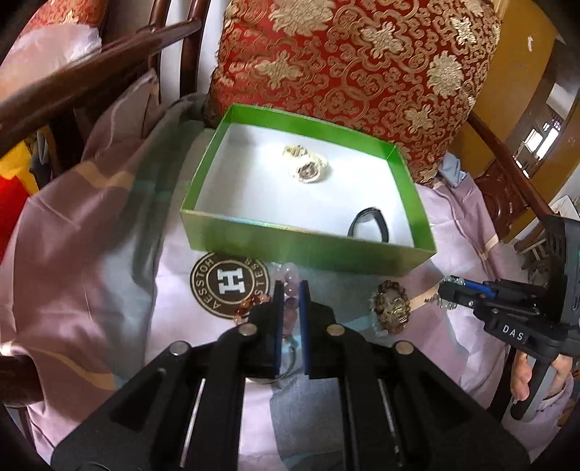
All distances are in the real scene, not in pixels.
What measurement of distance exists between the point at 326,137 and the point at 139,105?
26.6cm

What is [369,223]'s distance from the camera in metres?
0.31

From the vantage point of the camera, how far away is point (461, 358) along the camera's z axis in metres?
0.21

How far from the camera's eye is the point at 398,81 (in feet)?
0.75

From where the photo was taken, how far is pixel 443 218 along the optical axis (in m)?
0.35

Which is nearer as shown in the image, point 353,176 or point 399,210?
point 399,210

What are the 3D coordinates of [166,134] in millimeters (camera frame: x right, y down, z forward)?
(-142, -111, 212)

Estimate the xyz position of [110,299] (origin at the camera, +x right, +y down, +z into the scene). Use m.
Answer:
(-0.167, 0.064, 0.150)

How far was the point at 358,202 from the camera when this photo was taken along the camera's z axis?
32.5 cm

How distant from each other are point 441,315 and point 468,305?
0.12m

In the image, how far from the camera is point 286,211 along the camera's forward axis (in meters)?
0.28

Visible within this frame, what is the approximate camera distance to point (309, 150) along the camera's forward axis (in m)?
0.34

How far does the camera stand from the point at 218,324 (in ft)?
0.61

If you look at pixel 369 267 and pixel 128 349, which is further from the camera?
pixel 369 267

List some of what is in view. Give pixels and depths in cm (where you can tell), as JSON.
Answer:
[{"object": "green box", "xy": [301, 245], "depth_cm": 20.6}, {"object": "cream watch", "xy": [306, 167], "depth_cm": 30.2}, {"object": "brown bead bracelet", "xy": [392, 304]}, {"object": "round brown logo badge", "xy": [228, 283], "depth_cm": 21.5}, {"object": "pink bead bracelet", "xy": [290, 275]}, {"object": "black watch", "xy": [370, 223], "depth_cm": 30.8}]

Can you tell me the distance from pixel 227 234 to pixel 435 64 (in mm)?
353

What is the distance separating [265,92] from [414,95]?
0.21m

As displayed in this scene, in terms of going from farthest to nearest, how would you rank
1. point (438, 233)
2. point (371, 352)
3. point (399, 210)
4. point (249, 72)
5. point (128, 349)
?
point (438, 233) → point (399, 210) → point (249, 72) → point (128, 349) → point (371, 352)
